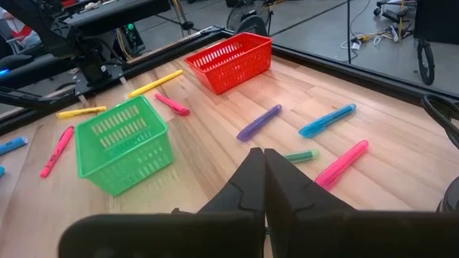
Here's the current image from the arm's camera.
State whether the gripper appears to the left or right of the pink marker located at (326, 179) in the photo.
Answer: Left
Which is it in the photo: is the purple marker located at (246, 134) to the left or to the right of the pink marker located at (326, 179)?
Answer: Left
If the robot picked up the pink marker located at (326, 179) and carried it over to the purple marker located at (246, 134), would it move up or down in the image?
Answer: Up
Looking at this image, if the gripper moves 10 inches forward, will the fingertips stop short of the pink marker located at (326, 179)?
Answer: No
